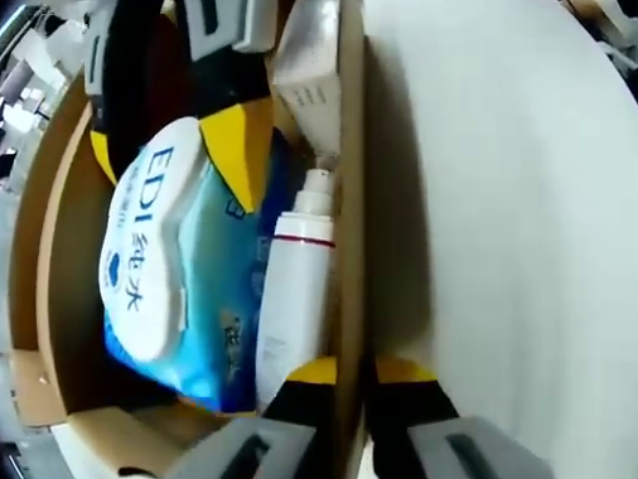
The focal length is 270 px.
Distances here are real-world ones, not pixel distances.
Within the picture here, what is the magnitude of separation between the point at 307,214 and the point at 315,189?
1.3 cm

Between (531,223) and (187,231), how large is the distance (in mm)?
175

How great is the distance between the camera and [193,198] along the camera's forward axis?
0.337 ft

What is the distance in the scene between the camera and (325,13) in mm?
95

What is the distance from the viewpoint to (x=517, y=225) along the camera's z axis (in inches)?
4.69

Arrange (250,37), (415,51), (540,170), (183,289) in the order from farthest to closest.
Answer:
(415,51) → (540,170) → (183,289) → (250,37)

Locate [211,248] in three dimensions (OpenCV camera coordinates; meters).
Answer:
(-0.044, 0.004, 0.103)

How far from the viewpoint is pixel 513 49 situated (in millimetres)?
139

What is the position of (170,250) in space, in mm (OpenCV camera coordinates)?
(-60, 4, 96)

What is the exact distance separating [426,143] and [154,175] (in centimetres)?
15.0

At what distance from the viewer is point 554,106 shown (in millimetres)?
122

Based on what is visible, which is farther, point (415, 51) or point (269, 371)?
point (415, 51)

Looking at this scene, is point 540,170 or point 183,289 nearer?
point 183,289

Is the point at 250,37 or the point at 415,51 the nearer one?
the point at 250,37

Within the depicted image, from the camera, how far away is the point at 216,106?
8.6cm

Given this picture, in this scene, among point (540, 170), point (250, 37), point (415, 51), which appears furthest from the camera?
point (415, 51)

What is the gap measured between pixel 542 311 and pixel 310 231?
13.4 centimetres

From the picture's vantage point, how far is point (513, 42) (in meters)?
0.14

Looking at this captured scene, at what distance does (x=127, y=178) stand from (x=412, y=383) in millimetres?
167

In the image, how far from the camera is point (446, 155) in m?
0.14

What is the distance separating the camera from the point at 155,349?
3.33 inches

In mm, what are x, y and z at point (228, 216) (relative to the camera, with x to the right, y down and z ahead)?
(-40, -10, 112)

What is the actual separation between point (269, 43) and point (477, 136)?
13.1 cm
